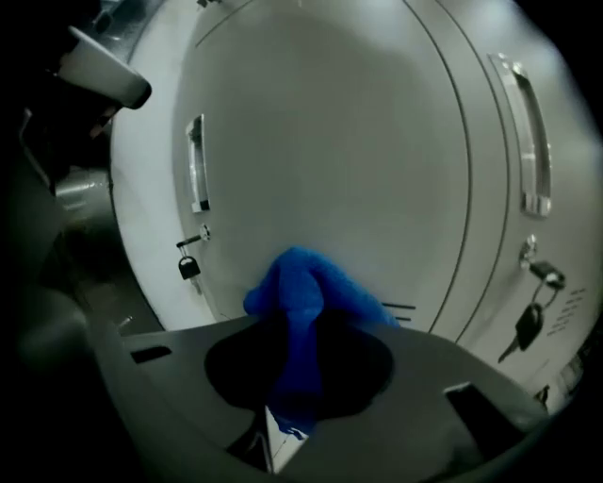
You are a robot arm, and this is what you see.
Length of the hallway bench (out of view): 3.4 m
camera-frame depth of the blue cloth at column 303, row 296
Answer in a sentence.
The camera sees the blue cloth at column 303, row 296 at a depth of 0.084m.
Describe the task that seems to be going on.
A gripper seems to be wiping a cabinet door with a blue cloth.
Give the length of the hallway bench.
3.4 m
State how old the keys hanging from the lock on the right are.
Can't tell from the photo.
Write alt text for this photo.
A fisheye view of a gripper holding a blue cloth against a pale grey cabinet door, with keys hanging from the locks.
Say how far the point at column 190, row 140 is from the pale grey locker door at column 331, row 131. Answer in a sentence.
The distance of the point at column 190, row 140 from the pale grey locker door at column 331, row 131 is about 0.159m.
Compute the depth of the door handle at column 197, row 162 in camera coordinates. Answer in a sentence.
The z-distance from the camera to the door handle at column 197, row 162 is 0.122m.
